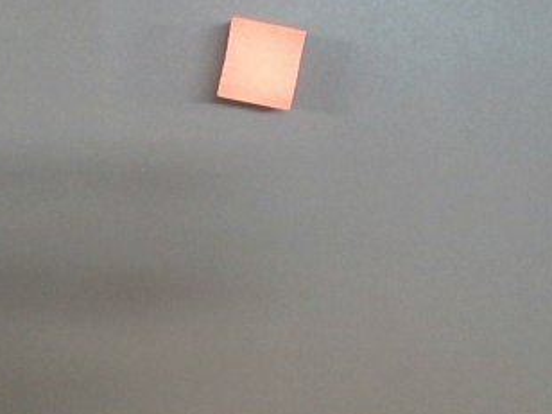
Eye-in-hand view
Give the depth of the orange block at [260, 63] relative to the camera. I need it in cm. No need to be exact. Roughly 56 cm.
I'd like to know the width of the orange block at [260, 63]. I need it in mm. Roughly 61 mm.
